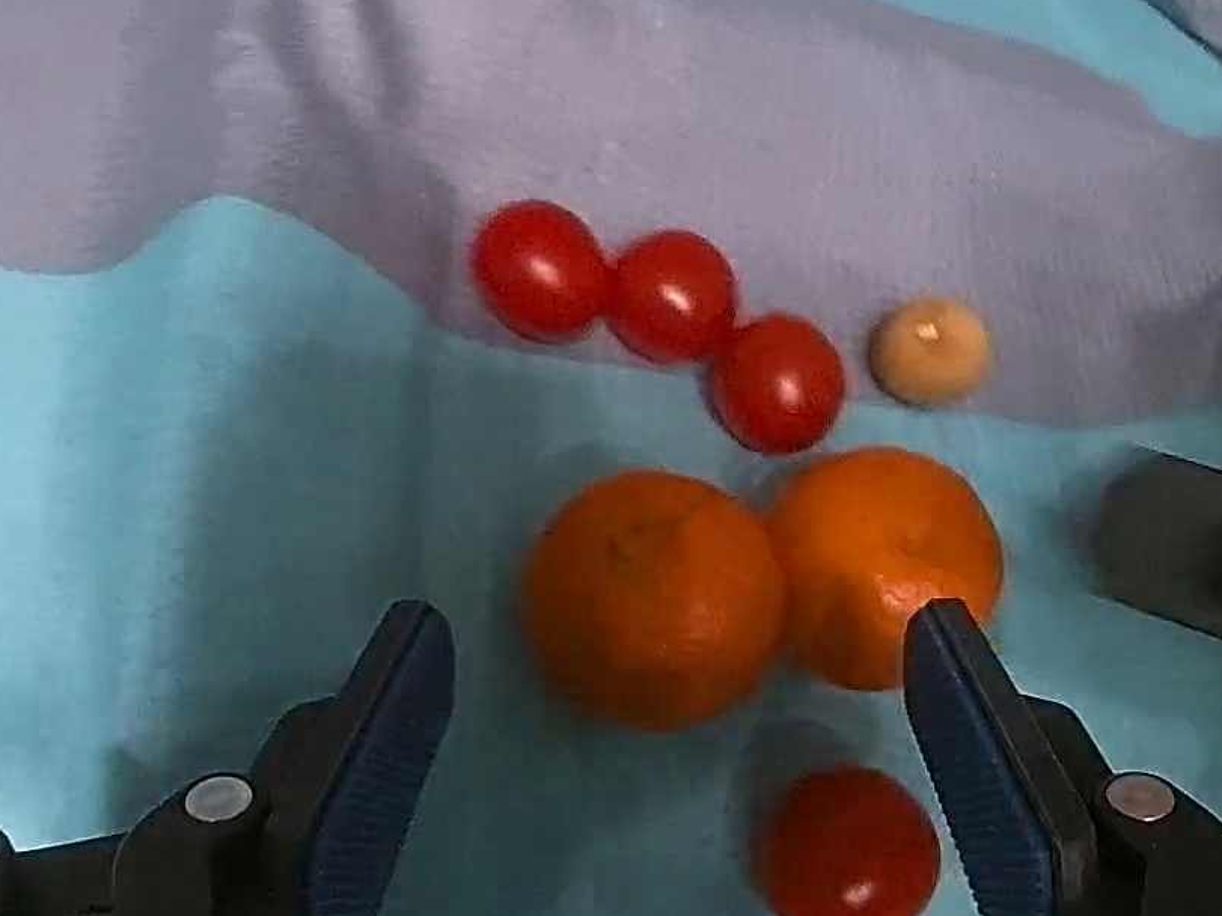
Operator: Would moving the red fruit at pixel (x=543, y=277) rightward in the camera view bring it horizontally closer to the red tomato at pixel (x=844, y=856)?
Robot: yes
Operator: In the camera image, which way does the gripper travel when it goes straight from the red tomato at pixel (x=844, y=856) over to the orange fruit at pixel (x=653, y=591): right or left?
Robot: left
